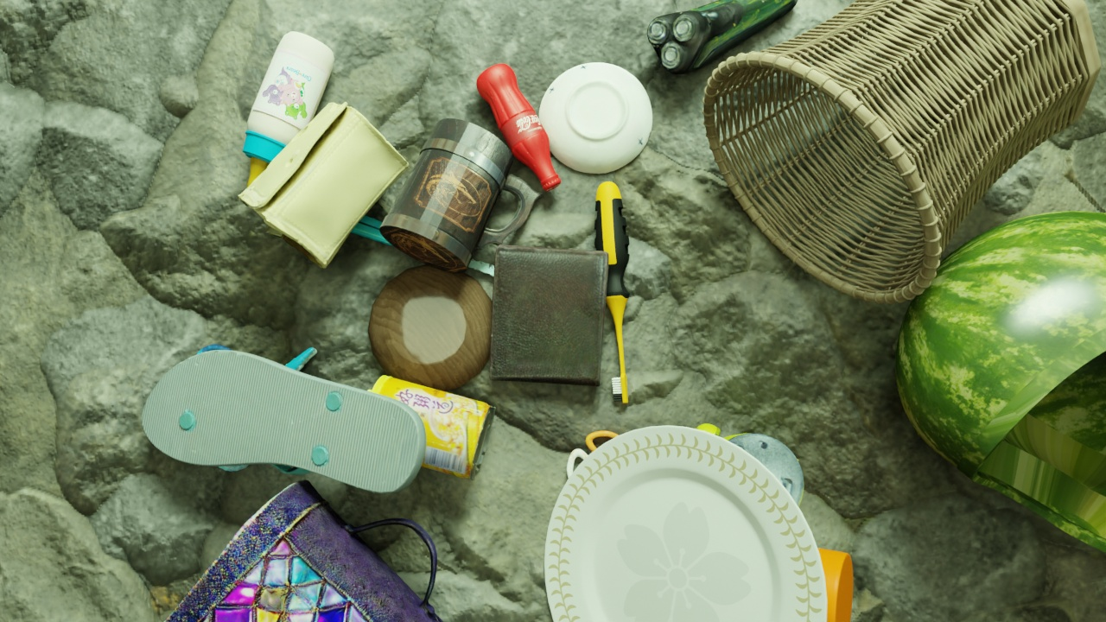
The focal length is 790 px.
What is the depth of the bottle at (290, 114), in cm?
70.9
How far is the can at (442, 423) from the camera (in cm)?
67.6
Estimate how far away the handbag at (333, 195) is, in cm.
66.8
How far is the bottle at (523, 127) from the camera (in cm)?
71.0
